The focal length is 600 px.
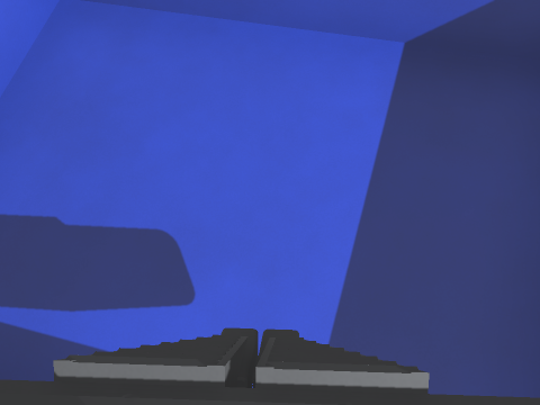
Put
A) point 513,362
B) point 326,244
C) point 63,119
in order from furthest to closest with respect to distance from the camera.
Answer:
point 63,119 → point 326,244 → point 513,362

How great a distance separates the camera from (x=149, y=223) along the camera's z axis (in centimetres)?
27.9

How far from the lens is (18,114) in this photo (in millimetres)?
321

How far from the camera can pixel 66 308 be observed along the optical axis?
0.264 m

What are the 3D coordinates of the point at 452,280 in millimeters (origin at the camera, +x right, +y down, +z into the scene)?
(75, 32, 245)

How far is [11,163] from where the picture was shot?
1.005 feet

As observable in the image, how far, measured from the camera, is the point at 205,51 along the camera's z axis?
324 mm

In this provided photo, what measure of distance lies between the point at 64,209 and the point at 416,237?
0.536 feet

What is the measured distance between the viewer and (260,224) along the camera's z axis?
0.886 feet

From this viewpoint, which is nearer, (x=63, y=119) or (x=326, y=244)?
(x=326, y=244)

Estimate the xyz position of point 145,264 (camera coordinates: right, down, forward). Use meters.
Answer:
(-0.055, 0.028, 0.269)

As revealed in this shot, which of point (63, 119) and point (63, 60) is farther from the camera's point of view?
point (63, 60)

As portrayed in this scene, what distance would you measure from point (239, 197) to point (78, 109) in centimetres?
10.4

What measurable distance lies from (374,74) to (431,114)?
1.45 inches

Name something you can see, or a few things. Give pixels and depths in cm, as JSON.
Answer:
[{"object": "bin", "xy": [302, 185], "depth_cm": 27.7}]

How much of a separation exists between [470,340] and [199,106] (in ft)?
0.559

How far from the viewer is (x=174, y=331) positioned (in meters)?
0.252

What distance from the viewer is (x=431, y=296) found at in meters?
0.243
